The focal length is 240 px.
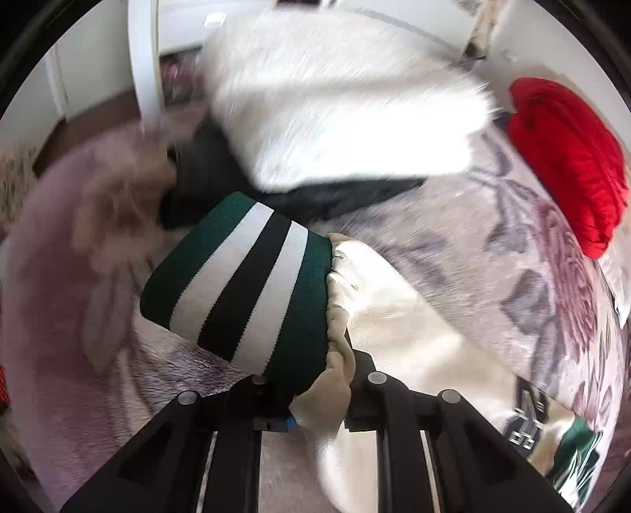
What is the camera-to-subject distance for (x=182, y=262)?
3.21 inches

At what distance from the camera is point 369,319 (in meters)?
0.193

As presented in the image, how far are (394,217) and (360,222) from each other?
49mm

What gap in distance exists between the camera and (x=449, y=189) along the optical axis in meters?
0.336

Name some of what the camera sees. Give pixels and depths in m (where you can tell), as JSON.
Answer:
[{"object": "red garment", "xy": [568, 158]}, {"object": "white fluffy garment", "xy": [335, 107]}, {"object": "cream sleeve", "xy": [394, 324], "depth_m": 0.200}]

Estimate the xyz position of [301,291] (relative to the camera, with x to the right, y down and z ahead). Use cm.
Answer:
(-0.7, 1.0, 10.1)

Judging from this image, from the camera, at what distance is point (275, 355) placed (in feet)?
0.252

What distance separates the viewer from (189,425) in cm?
4.8

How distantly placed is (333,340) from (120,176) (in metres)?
0.312

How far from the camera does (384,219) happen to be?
10.50 inches

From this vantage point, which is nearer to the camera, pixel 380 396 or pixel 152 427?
pixel 152 427

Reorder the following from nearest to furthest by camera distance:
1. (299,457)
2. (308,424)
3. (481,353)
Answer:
(308,424), (299,457), (481,353)

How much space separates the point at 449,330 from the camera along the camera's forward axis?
20.8 centimetres

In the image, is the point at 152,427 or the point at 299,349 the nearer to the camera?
the point at 152,427

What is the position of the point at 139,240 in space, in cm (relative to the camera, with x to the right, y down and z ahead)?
(-17.3, -2.6, 18.6)

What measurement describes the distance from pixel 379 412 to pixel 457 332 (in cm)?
20.2

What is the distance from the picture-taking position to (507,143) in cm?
64.9

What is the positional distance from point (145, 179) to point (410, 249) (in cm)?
32.0
